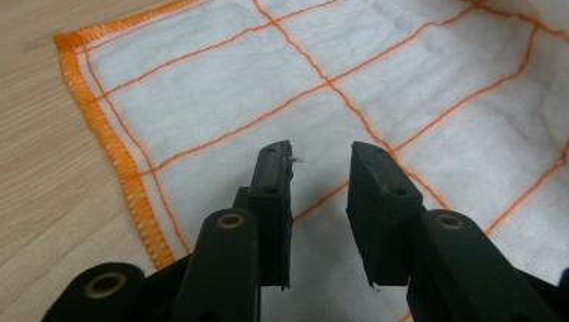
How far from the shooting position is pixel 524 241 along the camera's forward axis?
11.1 centimetres

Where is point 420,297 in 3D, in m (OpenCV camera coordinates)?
(0.028, 0.028, 0.067)

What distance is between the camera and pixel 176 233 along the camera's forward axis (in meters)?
0.117

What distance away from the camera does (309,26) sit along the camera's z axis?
0.163 meters

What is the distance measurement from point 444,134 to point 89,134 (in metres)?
0.147

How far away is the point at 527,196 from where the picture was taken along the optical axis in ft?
0.387

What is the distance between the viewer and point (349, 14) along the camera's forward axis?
16.6cm

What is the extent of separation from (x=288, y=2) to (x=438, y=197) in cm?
12.3

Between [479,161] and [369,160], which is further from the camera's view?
[479,161]

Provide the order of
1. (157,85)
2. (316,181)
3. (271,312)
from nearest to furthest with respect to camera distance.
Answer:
(271,312) → (316,181) → (157,85)

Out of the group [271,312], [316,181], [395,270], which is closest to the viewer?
[395,270]

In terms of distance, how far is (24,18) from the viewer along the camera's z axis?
169 millimetres

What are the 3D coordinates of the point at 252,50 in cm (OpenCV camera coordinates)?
(-1.5, -5.3, 15.6)

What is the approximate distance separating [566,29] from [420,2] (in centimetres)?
6.7

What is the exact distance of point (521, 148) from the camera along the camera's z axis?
0.127 meters

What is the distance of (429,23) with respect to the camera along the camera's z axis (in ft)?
0.531

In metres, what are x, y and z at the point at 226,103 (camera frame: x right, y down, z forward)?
(-0.025, -0.025, 0.142)

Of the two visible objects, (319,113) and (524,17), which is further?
(524,17)

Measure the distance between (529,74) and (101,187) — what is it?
0.188 meters

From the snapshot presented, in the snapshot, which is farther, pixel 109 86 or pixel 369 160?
pixel 109 86

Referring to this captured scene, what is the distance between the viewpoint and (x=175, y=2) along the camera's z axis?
0.568ft

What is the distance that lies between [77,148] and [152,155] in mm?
32

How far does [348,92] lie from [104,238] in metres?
0.112
